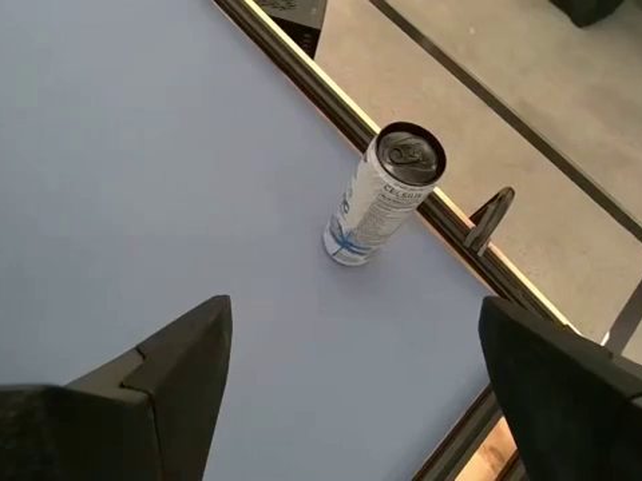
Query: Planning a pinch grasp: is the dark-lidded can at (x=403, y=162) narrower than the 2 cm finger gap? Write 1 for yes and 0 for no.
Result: 0
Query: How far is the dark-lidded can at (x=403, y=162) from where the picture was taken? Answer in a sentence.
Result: The estimated depth of the dark-lidded can at (x=403, y=162) from the camera is 30.5 cm.
